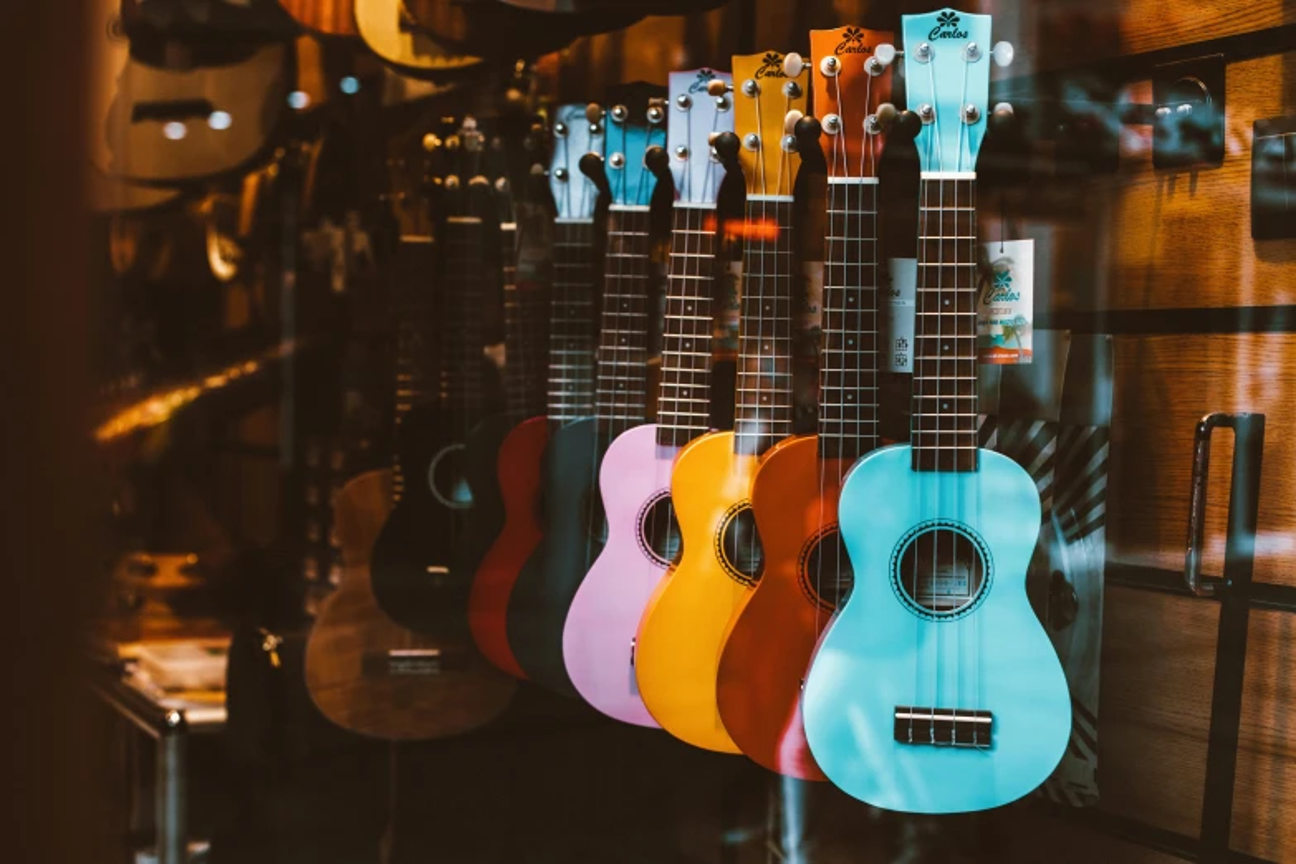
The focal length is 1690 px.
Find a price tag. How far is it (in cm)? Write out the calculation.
Location: (1005, 303)
Endpoints: (1002, 364), (1008, 240)
Span in pixels = √((1008 − 1002)² + (364 − 240)²) = 124 px
Real span ≈ 9.1 cm
Distance from the camera = focal length × real span ÷ span in pixels = 1690 × 9.1 ÷ 124 = 124.0 cm
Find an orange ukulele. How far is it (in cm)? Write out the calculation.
Location: (843, 424)
Endpoints: (770, 768), (876, 33)
Span in pixels = √((876 − 770)² + (768 − 33)²) = 743 px
Real span ≈ 54.3 cm
Distance from the camera = focal length × real span ÷ span in pixels = 1690 × 54.3 ÷ 743 = 123.5 cm
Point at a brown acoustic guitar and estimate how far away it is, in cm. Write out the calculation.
Location: (386, 651)
Endpoints: (333, 502), (429, 737)
Span in pixels = √((429 − 333)² + (737 − 502)²) = 254 px
Real span ≈ 20.7 cm
Distance from the camera = focal length × real span ÷ span in pixels = 1690 × 20.7 ÷ 254 = 137.7 cm
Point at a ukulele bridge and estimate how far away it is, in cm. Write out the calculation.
Location: (944, 727)
Endpoints: (896, 724), (993, 730)
Span in pixels = √((993 − 896)² + (730 − 724)²) = 97 px
Real span ≈ 7.0 cm
Distance from the camera = focal length × real span ÷ span in pixels = 1690 × 7.0 ÷ 97 = 122.0 cm
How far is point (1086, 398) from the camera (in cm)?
128.1
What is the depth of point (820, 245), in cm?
127.4
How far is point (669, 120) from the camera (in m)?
1.305
